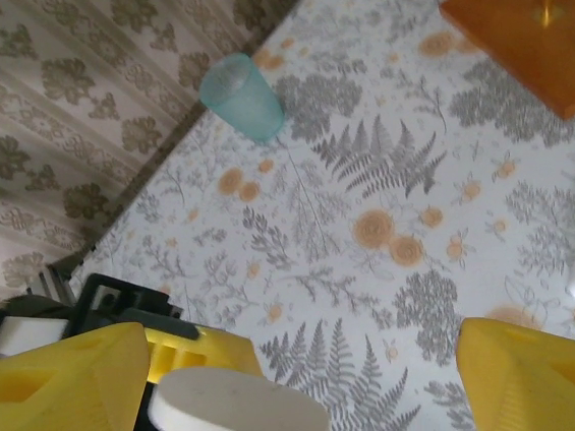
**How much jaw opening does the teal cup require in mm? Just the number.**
69

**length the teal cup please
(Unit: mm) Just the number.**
114

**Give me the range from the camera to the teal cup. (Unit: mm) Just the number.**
454

